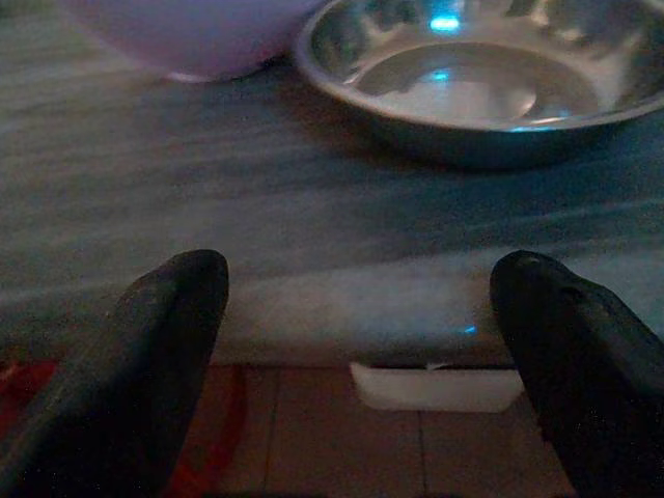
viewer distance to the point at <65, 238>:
14.7 centimeters
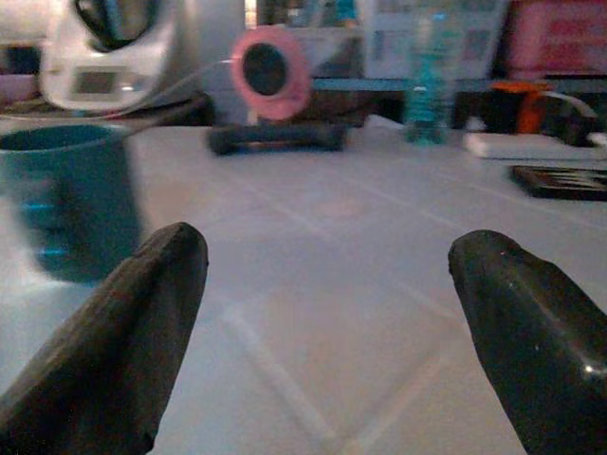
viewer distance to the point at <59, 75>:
72.3 centimeters
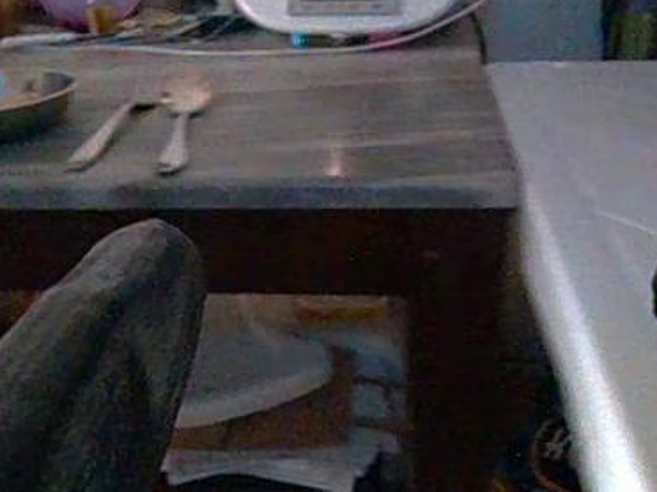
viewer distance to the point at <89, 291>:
7.8 centimeters
